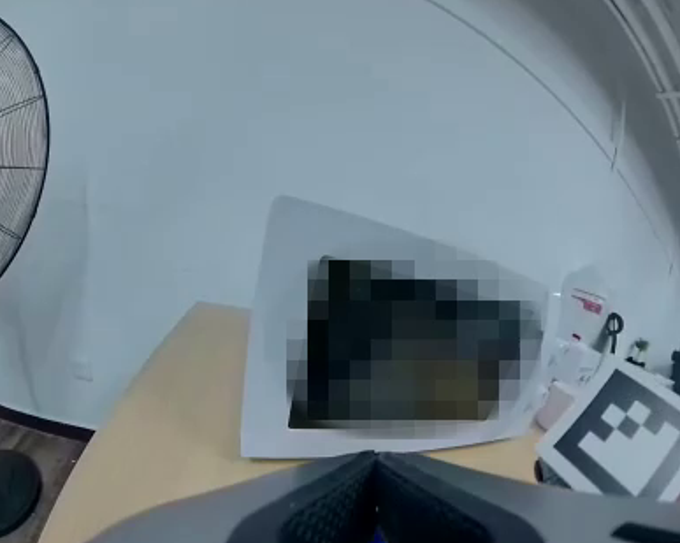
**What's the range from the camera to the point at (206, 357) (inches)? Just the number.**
17.0

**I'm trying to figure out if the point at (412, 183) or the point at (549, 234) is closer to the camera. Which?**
point at (412, 183)

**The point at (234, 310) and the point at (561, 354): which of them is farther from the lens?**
point at (234, 310)

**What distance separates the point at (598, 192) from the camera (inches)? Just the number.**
50.6

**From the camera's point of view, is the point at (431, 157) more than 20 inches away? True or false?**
true

